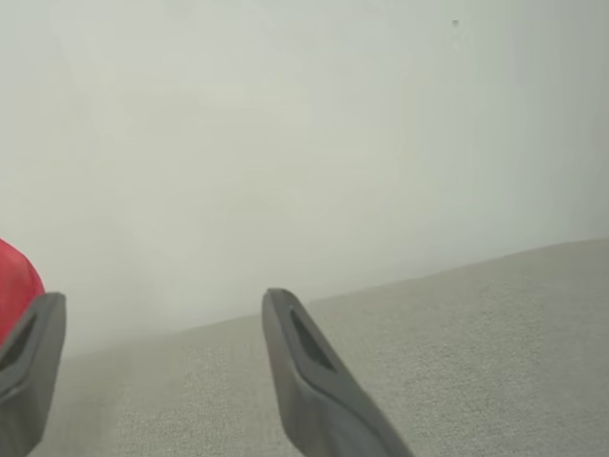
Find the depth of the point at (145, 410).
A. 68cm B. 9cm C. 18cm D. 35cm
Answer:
D. 35cm
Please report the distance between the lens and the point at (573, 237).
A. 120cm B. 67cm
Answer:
B. 67cm
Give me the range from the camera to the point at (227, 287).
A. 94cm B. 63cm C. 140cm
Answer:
B. 63cm
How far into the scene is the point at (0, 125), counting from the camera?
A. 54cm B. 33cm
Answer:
A. 54cm
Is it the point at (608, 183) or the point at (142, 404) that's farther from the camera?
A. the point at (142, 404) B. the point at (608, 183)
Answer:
B. the point at (608, 183)
